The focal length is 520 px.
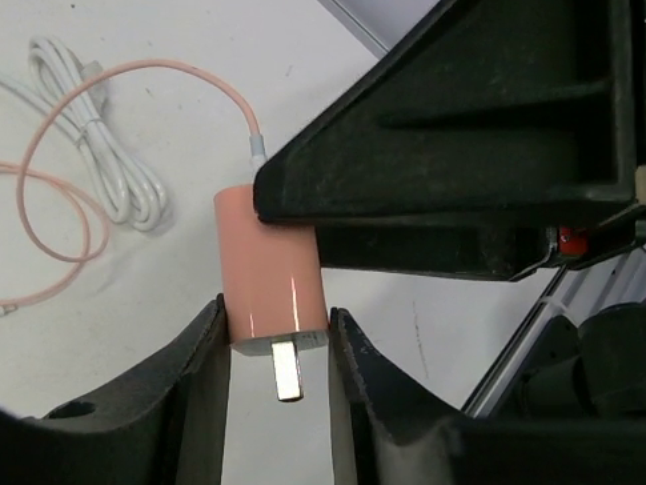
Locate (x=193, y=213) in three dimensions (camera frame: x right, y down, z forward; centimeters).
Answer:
(-10.2, -2.2, 40.7)

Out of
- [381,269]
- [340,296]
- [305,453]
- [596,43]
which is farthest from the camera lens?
[340,296]

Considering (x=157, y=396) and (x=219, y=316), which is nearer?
(x=157, y=396)

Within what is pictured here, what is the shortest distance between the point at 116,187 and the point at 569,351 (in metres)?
0.413

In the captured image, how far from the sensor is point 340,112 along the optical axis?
0.403 ft

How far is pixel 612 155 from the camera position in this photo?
10.7 cm

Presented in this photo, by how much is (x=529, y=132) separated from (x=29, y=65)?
0.417m

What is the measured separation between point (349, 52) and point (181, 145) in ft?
0.839

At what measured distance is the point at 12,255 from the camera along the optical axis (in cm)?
33.7

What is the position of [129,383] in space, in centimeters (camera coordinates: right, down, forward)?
(-3.2, 2.4, 8.5)

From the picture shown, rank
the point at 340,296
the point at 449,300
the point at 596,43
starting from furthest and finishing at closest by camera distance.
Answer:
the point at 449,300, the point at 340,296, the point at 596,43

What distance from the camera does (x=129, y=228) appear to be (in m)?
0.380

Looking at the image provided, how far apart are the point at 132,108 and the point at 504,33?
1.247 ft

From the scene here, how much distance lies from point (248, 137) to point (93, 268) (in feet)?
0.606

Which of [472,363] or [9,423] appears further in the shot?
[472,363]

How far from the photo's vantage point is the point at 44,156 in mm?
382

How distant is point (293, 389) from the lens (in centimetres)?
8.6

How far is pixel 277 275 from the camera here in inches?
5.17

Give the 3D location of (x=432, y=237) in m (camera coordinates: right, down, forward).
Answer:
(0.041, -0.002, 0.196)

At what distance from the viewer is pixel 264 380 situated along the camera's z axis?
0.091 metres

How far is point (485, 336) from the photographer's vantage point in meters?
0.463

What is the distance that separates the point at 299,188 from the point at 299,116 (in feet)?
1.324

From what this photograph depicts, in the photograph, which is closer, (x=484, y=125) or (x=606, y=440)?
(x=606, y=440)
